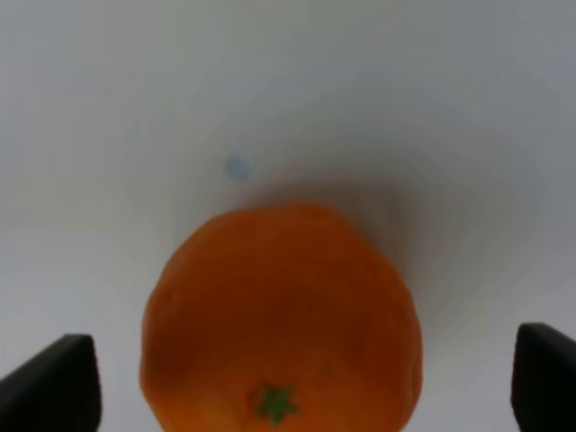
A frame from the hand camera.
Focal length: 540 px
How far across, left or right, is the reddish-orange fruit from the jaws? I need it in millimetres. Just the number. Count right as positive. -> -6
